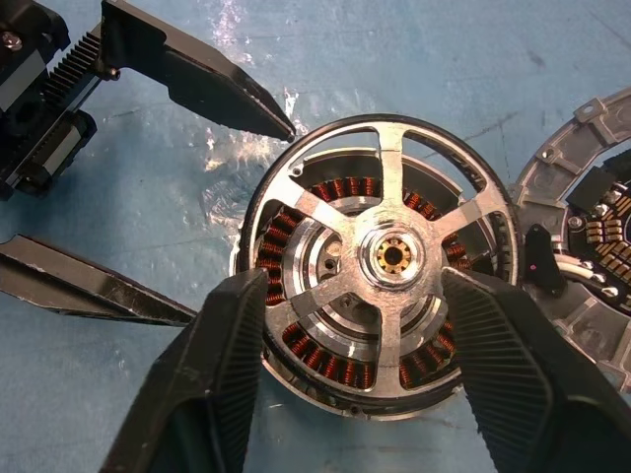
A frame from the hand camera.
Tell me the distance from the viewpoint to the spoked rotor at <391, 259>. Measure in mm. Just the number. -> 123
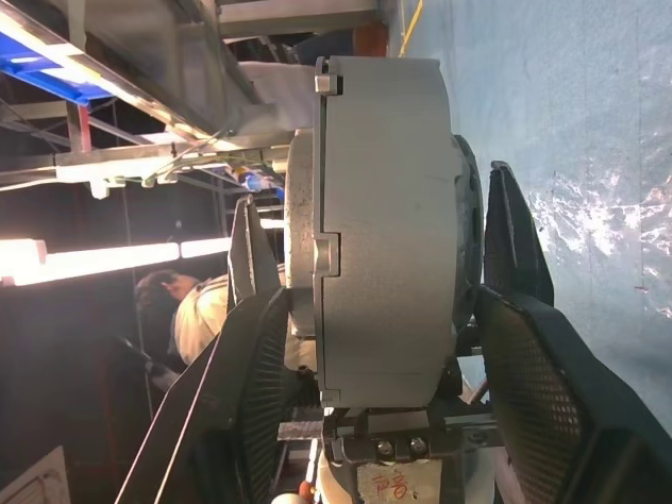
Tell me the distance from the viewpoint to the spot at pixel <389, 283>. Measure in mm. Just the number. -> 84
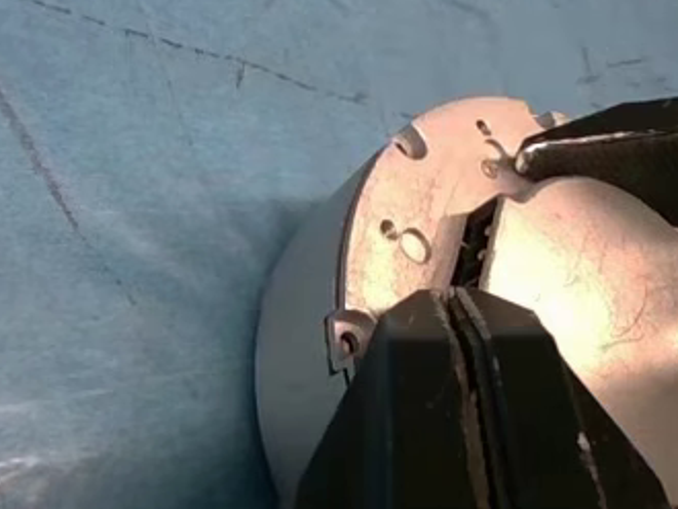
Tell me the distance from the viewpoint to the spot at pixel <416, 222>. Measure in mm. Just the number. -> 122
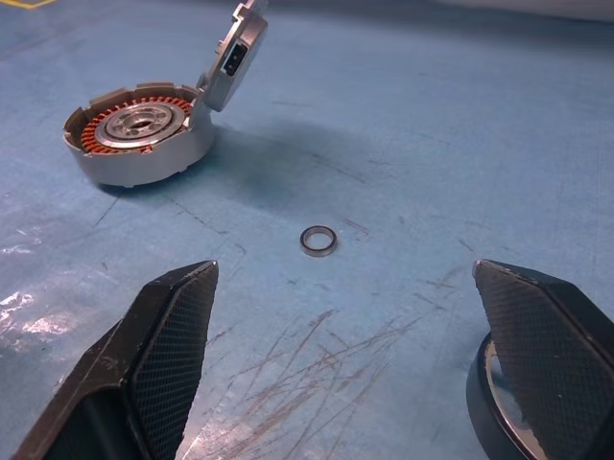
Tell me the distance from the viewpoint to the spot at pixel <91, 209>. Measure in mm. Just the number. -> 255
